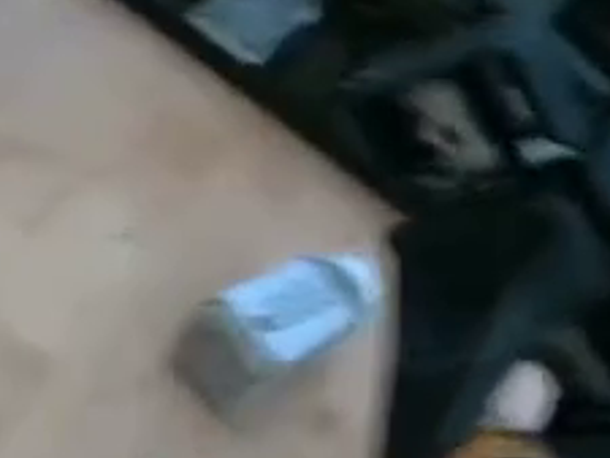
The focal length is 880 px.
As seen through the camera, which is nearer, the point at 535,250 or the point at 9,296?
the point at 535,250

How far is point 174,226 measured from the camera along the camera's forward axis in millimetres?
451

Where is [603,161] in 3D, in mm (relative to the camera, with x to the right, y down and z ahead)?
(73, -16, 224)

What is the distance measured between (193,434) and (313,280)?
0.310 ft

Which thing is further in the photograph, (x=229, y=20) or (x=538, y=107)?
(x=229, y=20)

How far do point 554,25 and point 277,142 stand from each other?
0.362 metres

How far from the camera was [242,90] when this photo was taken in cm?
58.1

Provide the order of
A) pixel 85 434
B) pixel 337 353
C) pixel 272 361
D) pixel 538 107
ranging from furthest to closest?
1. pixel 337 353
2. pixel 272 361
3. pixel 85 434
4. pixel 538 107

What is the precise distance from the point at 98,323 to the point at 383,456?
0.203 metres

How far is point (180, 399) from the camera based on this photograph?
0.373 meters

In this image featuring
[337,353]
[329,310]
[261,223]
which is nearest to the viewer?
[329,310]

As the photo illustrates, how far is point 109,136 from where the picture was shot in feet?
1.541

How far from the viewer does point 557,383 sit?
0.272 m

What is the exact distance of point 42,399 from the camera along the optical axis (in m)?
0.331

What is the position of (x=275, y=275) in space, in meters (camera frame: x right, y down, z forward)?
(-0.014, 0.022, 0.401)

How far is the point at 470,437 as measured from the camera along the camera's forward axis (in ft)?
0.667

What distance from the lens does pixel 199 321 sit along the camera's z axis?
15.19 inches

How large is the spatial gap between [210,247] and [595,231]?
25.7cm

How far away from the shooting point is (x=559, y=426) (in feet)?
0.855

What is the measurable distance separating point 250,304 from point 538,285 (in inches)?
7.28

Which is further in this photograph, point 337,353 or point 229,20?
point 229,20

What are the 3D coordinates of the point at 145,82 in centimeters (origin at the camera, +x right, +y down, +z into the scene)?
(-9.5, -8.5, 52.5)

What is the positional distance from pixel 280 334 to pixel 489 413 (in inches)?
6.40
